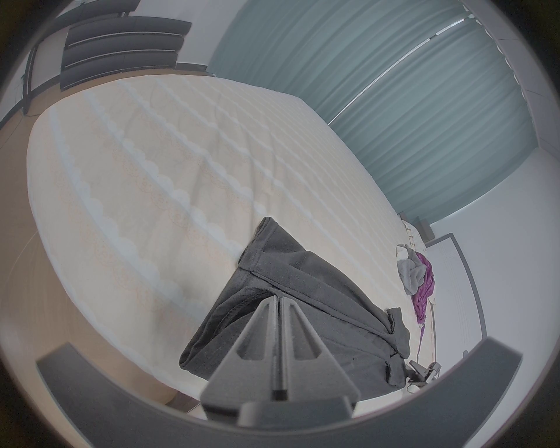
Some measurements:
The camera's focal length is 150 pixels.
Question: depth of the spot at (349, 243)
Answer: about 34.7 cm

Question: What distance is there between the spot at (376, 293) and the spot at (323, 290)?
Answer: about 25.4 cm

Question: What's the camera's distance to the spot at (323, 290)?
Answer: about 19.3 cm

Question: Tell me the distance between the camera and the spot at (376, 293).
Answer: about 33.2 cm

Question: Please determine whether the spot at (241, 214) is closer to the camera than the spot at (314, 200). Reply YES or NO.
Answer: YES

